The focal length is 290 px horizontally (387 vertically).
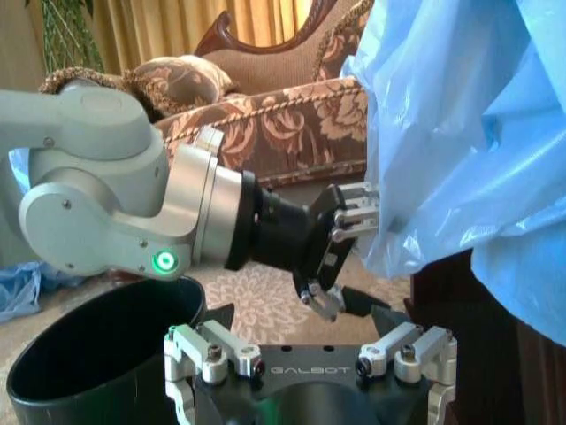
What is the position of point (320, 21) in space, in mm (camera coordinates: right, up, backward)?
(215, 895, -1742)

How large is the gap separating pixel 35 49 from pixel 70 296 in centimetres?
194.9

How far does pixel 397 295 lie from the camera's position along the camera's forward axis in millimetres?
821

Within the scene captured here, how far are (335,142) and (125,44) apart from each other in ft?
8.507

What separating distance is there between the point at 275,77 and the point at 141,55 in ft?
5.452

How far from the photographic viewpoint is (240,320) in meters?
0.846

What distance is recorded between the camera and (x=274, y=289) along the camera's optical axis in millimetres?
957

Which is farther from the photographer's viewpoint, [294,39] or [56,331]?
[294,39]

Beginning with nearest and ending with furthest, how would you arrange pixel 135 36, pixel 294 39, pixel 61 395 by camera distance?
1. pixel 61 395
2. pixel 294 39
3. pixel 135 36

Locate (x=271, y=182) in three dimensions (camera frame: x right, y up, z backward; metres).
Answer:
(-0.043, 0.084, -0.922)

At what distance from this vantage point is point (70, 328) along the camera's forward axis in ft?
1.323

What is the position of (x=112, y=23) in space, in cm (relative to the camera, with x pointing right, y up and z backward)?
(-154.3, 130.4, -255.1)

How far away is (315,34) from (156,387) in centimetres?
176.2

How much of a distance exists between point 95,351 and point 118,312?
0.050m

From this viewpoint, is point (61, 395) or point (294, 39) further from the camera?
point (294, 39)

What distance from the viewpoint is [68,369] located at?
1.289 ft

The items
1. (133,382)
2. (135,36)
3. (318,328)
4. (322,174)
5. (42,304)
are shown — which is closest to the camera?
(133,382)

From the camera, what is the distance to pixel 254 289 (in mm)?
978

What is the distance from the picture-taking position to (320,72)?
143.7 cm

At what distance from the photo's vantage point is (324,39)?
144.1cm

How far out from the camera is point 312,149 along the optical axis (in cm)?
87.5

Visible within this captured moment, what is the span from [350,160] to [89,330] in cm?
70.7

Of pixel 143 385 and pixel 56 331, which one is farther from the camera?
pixel 56 331
